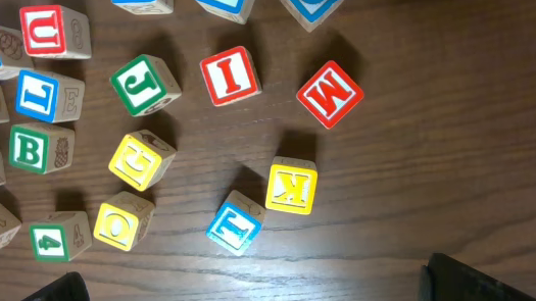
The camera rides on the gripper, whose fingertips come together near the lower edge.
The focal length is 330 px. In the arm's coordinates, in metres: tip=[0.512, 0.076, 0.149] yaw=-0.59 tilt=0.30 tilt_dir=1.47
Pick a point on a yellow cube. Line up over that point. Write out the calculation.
Yellow cube: pixel (293, 172)
Going straight down, the gripper lands at: (273, 193)
Offset right in the image ≈ 0.013 m
Offset up in the image ≈ 0.013 m
Image right, in the arm's axes = (cos(yaw), sin(yaw)) = (cos(-0.59), sin(-0.59)) = (0.831, -0.556)
Image up, in the arm's axes = (-sin(yaw), cos(yaw)) = (0.556, 0.831)
Move = offset right * image right + offset up * image up = 0.013 * (0.831, -0.556) + 0.013 * (0.556, 0.831) = (0.018, 0.004) m
Target = tip + move = (0.512, 0.076) + (0.018, 0.004) = (0.530, 0.080) m
Distance to move = sqrt(0.018^2 + 0.004^2) = 0.018 m
Lined up to begin with (within 0.02 m)? 0.018 < 0.02, so yes
